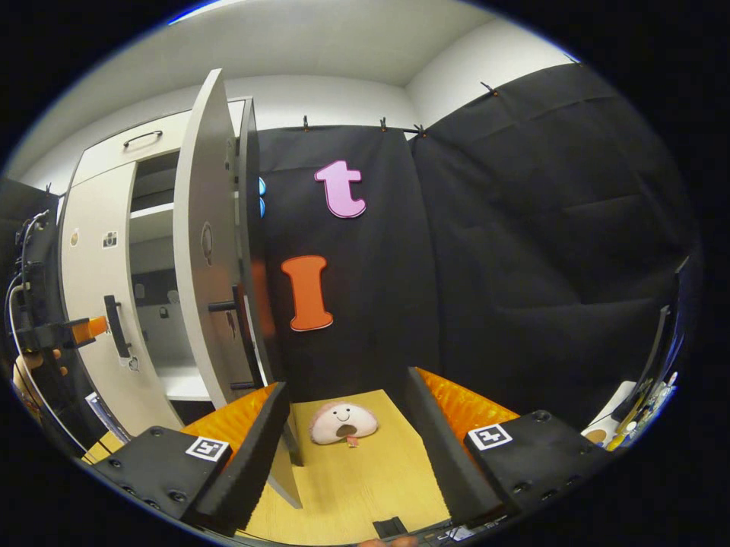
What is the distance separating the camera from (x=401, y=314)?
66.7cm

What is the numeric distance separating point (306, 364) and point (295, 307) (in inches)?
5.83

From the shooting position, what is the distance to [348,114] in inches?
33.32

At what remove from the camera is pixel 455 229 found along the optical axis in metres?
0.697

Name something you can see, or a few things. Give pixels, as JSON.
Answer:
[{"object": "wooden floor", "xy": [375, 487]}]

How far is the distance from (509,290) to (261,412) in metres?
0.664

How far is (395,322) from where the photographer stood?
0.653m

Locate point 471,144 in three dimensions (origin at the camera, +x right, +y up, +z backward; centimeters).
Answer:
(32.9, 43.5, -58.6)

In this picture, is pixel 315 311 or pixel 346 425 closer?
pixel 346 425

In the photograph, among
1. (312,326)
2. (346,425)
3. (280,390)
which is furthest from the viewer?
(312,326)

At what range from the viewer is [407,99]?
1.010 m

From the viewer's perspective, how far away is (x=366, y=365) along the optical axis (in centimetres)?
58.3

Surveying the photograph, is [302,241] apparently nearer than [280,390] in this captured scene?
No

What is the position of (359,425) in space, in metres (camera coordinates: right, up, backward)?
(-0.002, -0.262, -0.304)

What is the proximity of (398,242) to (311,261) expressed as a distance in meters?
0.273

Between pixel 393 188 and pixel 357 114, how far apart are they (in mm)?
568

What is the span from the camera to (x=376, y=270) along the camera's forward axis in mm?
620

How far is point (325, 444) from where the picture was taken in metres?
0.291
